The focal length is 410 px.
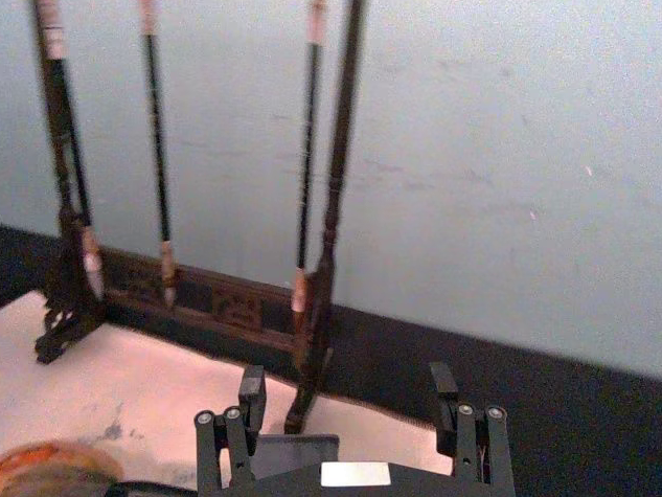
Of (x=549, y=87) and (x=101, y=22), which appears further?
(x=101, y=22)

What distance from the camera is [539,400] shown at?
39.7 cm

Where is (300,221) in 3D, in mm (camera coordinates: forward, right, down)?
(301, -22, -20)

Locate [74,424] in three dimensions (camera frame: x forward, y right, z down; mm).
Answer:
(335, -212, 145)

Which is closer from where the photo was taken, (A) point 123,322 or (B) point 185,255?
(A) point 123,322

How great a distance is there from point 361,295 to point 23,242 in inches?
20.46

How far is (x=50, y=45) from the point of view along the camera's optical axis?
0.31m

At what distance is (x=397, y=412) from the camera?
373 mm

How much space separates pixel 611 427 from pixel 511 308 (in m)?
0.14

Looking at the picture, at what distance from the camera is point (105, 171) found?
567 millimetres

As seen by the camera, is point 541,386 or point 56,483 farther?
point 541,386

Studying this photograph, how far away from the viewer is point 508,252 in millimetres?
442

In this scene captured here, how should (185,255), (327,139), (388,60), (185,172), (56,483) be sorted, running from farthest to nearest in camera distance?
(185,255) > (185,172) > (327,139) > (388,60) > (56,483)

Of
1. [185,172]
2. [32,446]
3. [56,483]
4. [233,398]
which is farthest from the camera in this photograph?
[185,172]

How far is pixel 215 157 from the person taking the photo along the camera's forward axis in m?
0.51

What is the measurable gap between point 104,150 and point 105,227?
119 millimetres

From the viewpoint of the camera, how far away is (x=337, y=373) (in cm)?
41.6

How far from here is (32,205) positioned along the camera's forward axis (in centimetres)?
64.1

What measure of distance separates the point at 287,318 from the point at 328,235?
0.12 m

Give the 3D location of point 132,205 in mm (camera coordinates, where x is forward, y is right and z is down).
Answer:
(576, -280, -60)

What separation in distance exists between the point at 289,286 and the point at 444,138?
268mm

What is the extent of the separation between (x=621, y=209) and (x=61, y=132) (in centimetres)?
51.3

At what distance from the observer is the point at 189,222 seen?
1.831ft
